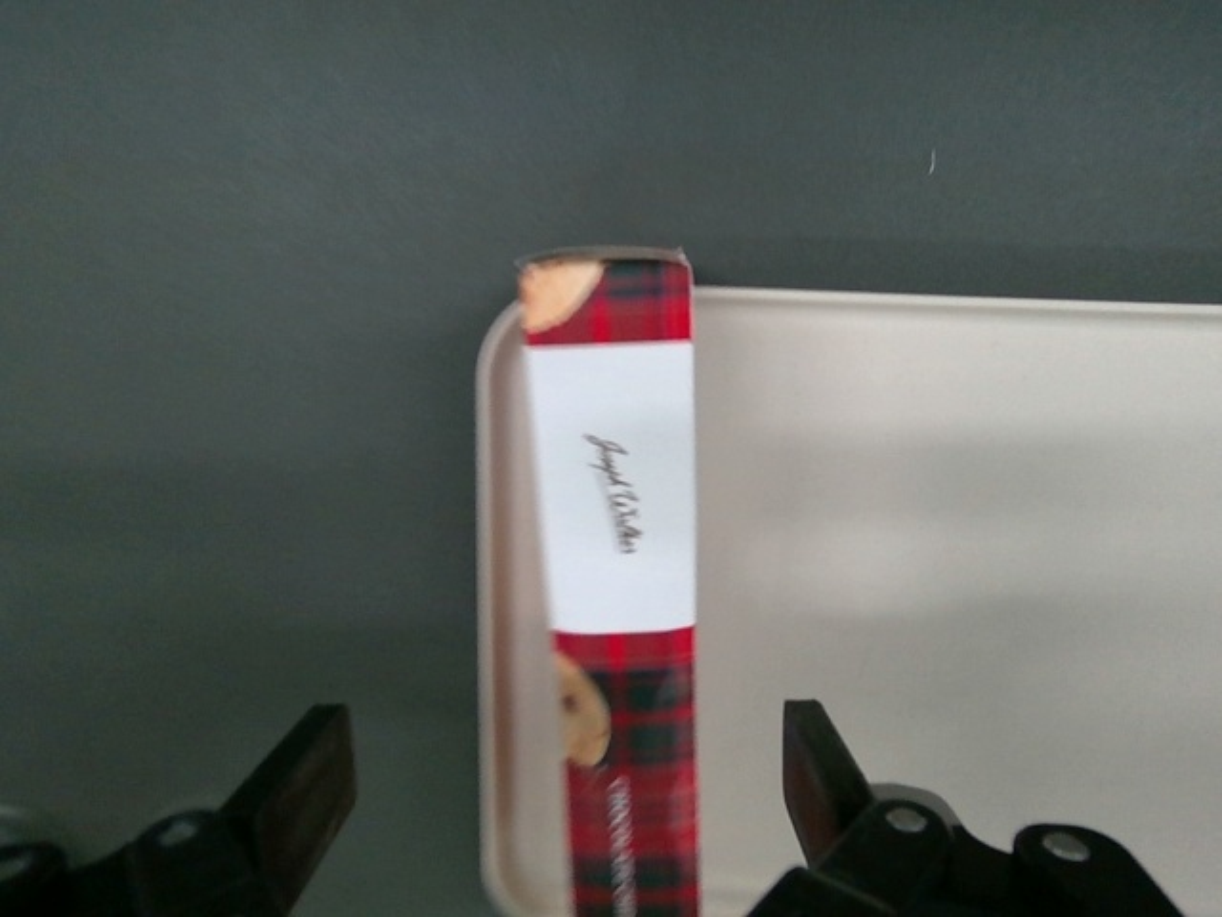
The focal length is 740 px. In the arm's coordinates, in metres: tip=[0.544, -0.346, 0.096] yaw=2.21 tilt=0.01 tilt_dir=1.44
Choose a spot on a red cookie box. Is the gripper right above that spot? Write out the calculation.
Red cookie box: pixel (611, 574)
Where the gripper would land: (566, 669)
Offset right in the image: about 0.011 m
Offset up in the image: about 0.025 m
Image right, in the arm's axes = (cos(yaw), sin(yaw)) = (cos(2.21), sin(2.21)) = (-0.597, 0.803)
Image up, in the arm's axes = (-sin(yaw), cos(yaw)) = (-0.803, -0.597)
Move = offset right * image right + offset up * image up = 0.011 * (-0.597, 0.803) + 0.025 * (-0.803, -0.597) = (-0.027, -0.006) m
New position = tip + move = (0.544, -0.346) + (-0.027, -0.006) = (0.517, -0.352) m
Distance to move = sqrt((-0.027)^2 + (-0.006)^2) = 0.028 m
Lined up (within 0.02 m)? 0.028 >= 0.02, so no
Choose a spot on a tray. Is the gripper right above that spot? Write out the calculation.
Tray: pixel (953, 574)
Where the gripper would land: (566, 669)
Offset right in the image: about 0.130 m
Offset up in the image: about -0.002 m
Image right, in the arm's axes = (cos(yaw), sin(yaw)) = (cos(2.21), sin(2.21)) = (-0.597, 0.803)
Image up, in the arm's axes = (-sin(yaw), cos(yaw)) = (-0.803, -0.597)
Move = offset right * image right + offset up * image up = 0.130 * (-0.597, 0.803) + (-0.002) * (-0.803, -0.597) = (-0.076, 0.106) m
New position = tip + move = (0.544, -0.346) + (-0.076, 0.106) = (0.468, -0.240) m
Distance to move = sqrt((-0.076)^2 + 0.106^2) = 0.130 m
Lined up (within 0.02 m)? 0.130 >= 0.02, so no
